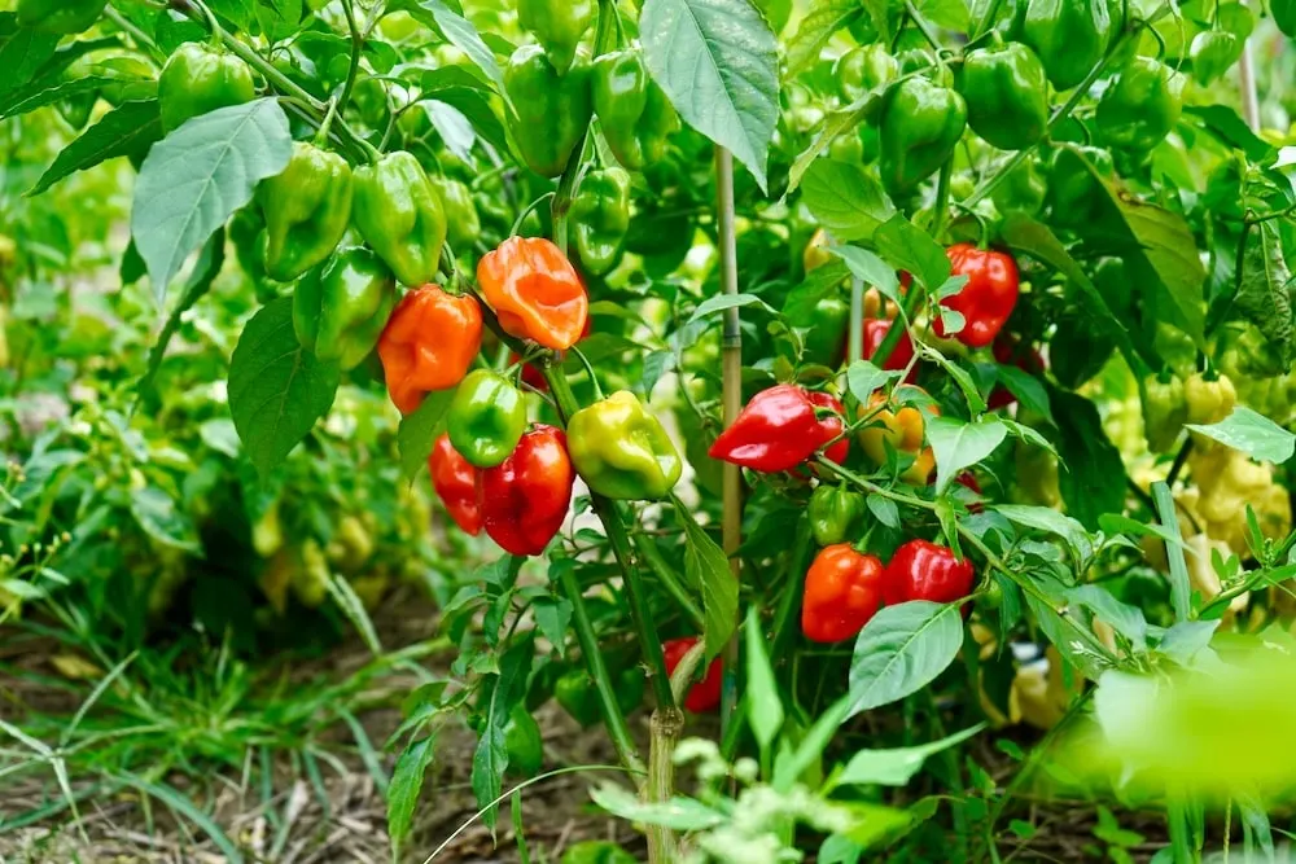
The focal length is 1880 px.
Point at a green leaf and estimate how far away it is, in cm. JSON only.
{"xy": [204, 181], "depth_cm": 63.3}
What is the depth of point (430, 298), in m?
0.75
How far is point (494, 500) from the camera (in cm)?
79.2
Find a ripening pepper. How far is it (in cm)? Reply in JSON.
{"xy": [305, 211], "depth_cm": 69.6}
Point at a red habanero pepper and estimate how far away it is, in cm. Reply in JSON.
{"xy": [429, 343], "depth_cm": 75.1}
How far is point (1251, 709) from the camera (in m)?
0.42
